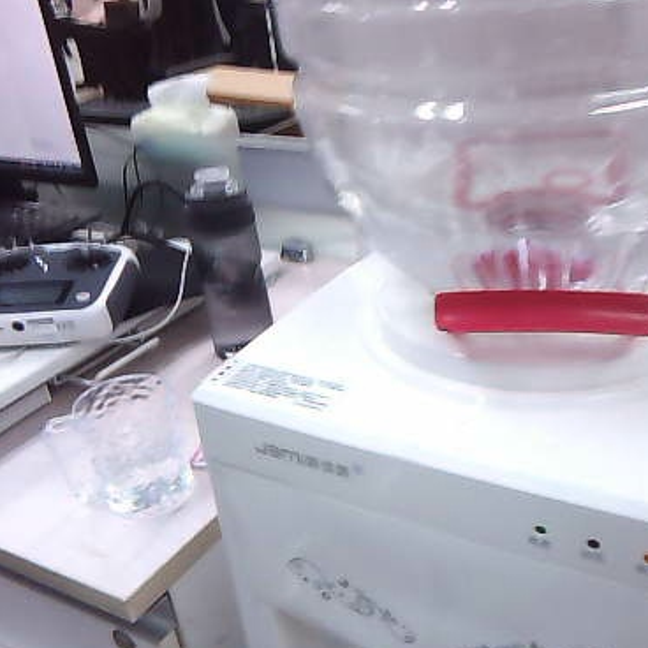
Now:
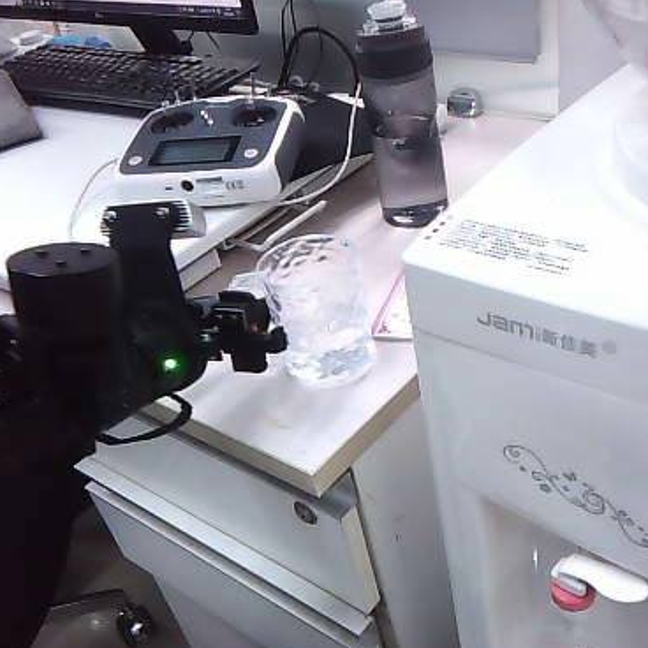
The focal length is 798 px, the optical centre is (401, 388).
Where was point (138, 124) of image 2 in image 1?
out of view
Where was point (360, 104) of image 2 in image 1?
[190, 254]
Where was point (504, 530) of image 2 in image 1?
[302, 641]
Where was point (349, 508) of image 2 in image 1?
[166, 633]
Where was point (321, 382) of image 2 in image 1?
[142, 512]
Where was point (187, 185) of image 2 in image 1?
[18, 326]
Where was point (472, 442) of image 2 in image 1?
[263, 558]
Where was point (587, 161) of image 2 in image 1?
[356, 315]
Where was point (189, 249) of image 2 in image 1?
[18, 384]
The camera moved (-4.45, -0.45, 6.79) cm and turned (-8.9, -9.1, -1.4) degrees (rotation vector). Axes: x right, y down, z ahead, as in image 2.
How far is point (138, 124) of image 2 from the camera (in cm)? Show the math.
In image 1: out of view, so can't triangulate
Depth by eye ≈ 98.2 cm
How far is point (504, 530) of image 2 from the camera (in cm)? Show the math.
In image 1: (302, 641)
Lens distortion: small
Corrected for the turn = (302, 641) rotated by (8.9, 9.1, 1.4) degrees = (426, 508)
Parallax in x = 426 - 504 = -78 px
Pixels from centre = 426 - 401 = 25 px
Depth = (focal length * move right - pixels from centre * move ahead) / parallax = (798 * (-4.45) - 25 * 6.79) / (-78) = (-3551.1 - 169.75) / (-78) = -3720.85 / (-78) = 47.7 cm
